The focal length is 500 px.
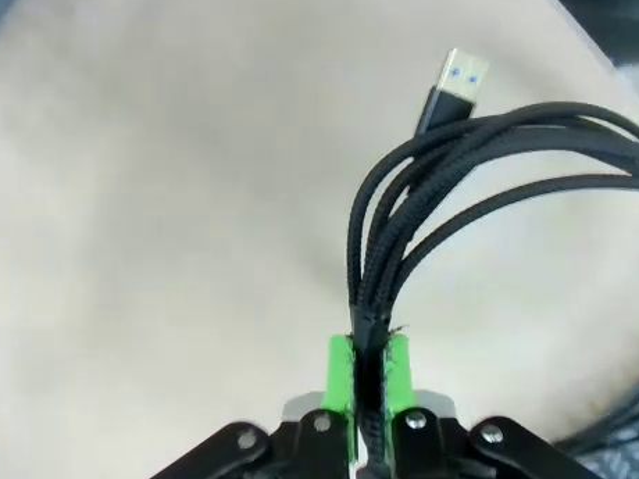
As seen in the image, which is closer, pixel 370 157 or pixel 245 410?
pixel 370 157

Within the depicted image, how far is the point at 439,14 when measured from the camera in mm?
234

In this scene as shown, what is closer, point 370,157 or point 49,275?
point 370,157

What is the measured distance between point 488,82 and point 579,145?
0.138 meters

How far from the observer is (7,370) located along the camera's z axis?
29.9 cm

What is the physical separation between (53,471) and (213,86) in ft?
1.009

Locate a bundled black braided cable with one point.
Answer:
[528, 190]

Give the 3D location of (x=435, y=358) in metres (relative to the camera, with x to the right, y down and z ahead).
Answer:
(0.068, 0.071, 0.287)

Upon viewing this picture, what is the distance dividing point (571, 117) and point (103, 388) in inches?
11.90

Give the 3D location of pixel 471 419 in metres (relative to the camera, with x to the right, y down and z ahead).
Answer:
(0.096, 0.117, 0.300)

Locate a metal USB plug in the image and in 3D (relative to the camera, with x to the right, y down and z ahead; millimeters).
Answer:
(452, 89), at (35, -40, 127)

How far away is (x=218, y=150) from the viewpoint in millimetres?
256

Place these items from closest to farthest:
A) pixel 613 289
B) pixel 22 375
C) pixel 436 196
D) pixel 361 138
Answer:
pixel 436 196 < pixel 361 138 < pixel 613 289 < pixel 22 375

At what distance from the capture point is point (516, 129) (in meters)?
0.123

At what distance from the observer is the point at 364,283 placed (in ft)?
0.438

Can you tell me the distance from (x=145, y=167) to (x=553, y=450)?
0.236 m

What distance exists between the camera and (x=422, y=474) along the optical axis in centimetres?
8.5

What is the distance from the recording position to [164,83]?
24.6 centimetres

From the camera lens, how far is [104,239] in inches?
10.66
